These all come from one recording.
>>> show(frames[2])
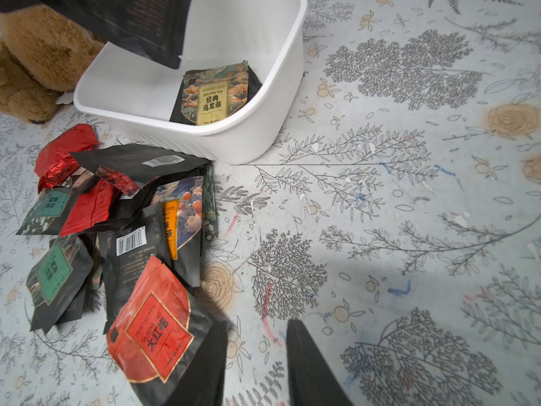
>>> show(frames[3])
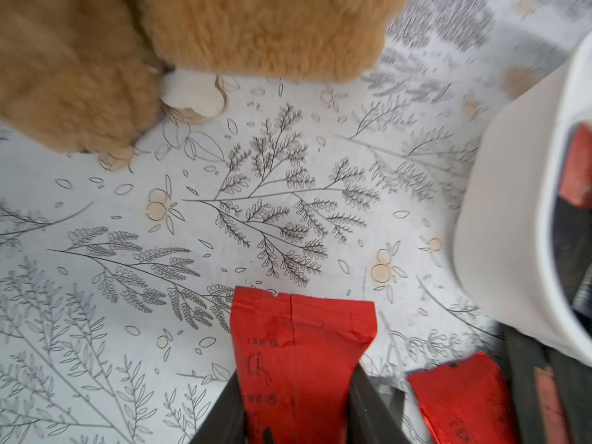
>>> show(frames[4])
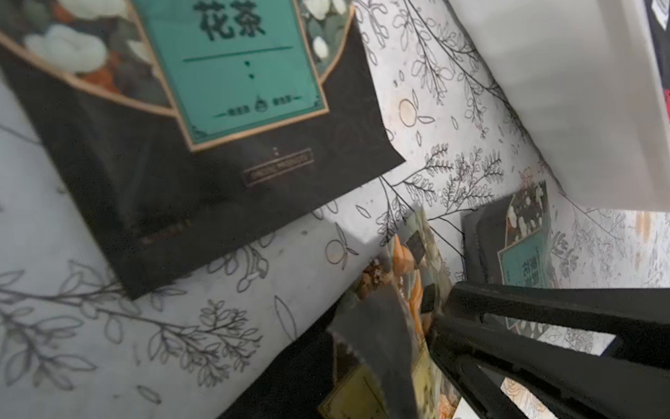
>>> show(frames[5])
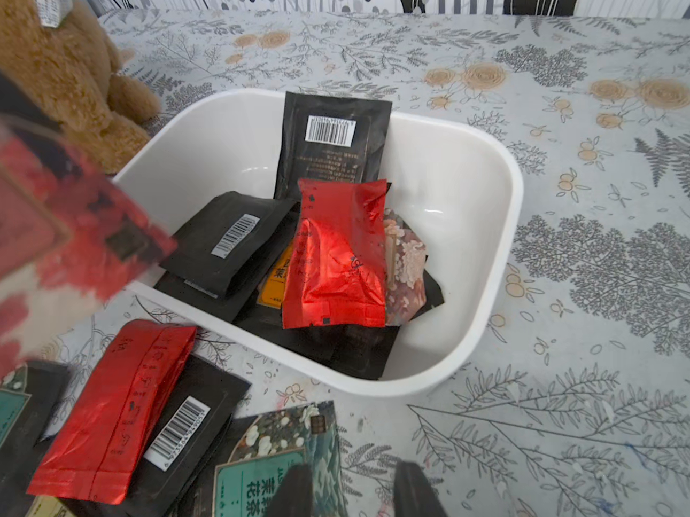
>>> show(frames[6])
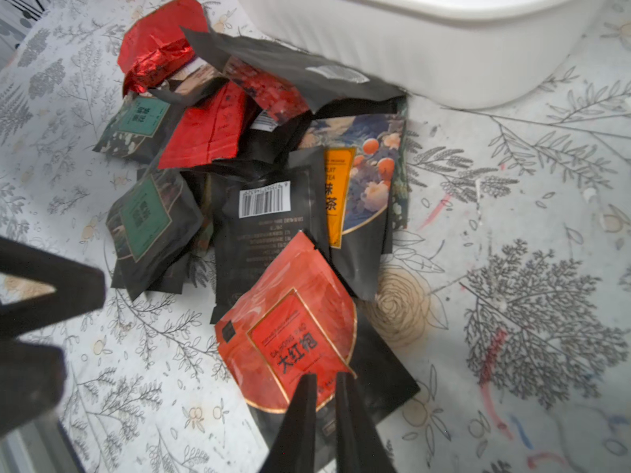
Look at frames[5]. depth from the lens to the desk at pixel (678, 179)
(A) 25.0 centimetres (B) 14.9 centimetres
A
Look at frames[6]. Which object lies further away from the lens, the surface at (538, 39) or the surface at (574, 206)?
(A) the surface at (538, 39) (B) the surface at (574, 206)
B
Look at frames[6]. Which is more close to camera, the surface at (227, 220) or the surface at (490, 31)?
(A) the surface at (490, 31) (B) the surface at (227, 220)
A
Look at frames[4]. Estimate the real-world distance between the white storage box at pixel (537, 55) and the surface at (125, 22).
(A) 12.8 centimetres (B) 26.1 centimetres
A
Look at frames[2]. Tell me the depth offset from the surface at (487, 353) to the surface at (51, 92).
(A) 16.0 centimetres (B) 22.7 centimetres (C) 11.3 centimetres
B
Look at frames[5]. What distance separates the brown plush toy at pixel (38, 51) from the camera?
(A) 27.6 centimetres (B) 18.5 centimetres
A
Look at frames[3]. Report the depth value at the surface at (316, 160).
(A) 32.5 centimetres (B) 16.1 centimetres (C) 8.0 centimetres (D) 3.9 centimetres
B
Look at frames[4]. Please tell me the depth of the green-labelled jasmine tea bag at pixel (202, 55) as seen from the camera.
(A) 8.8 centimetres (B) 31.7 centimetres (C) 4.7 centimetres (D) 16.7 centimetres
A
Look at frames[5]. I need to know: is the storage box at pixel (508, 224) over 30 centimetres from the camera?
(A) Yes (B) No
B
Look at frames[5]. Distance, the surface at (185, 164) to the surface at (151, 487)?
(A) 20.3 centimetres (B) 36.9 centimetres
A
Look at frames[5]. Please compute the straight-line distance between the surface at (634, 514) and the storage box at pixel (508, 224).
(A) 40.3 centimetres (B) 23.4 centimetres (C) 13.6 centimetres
C
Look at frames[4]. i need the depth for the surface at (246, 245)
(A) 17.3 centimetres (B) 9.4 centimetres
B
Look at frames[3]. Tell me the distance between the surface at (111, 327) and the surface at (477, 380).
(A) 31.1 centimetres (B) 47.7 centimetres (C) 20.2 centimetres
C
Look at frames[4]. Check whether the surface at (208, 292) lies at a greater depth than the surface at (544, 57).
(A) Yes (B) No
B
